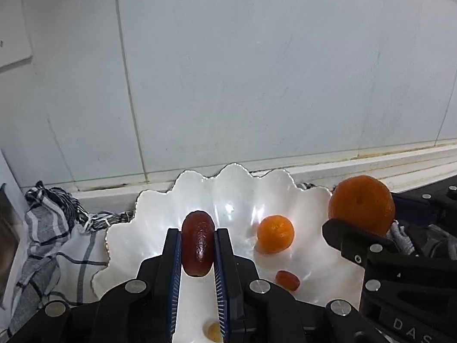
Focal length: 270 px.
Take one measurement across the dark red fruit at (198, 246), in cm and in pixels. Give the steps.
True size ≈ 3.2 cm
Endpoints: (198, 210), (198, 277)
Size in pixels = 277 - 210 = 67 px
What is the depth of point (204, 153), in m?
0.348
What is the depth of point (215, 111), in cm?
31.3
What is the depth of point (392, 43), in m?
0.269
